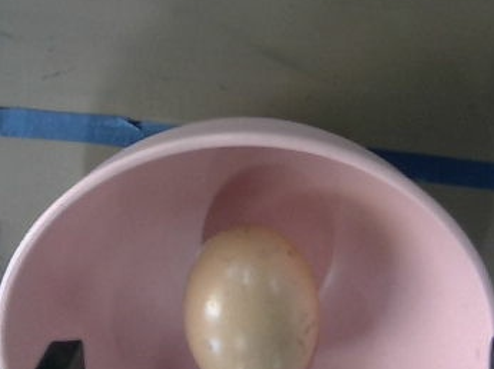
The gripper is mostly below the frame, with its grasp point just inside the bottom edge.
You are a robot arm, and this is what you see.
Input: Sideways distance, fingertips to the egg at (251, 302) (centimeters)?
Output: left by 0.7 cm
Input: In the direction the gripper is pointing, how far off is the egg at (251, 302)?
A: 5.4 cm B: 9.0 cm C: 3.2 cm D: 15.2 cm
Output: C
